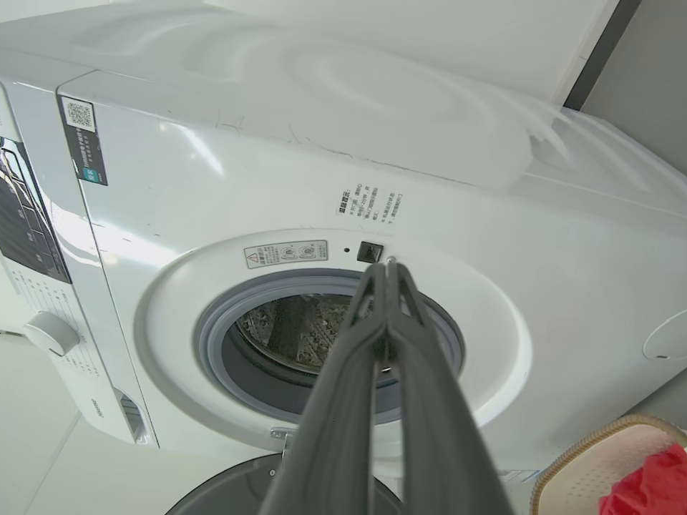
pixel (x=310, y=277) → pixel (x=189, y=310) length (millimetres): 149
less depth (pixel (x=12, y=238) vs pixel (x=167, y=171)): pixel (x=167, y=171)
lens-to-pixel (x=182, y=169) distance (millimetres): 278
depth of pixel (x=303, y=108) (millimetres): 316
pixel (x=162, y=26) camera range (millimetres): 419
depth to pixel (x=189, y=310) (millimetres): 409
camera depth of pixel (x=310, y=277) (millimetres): 365
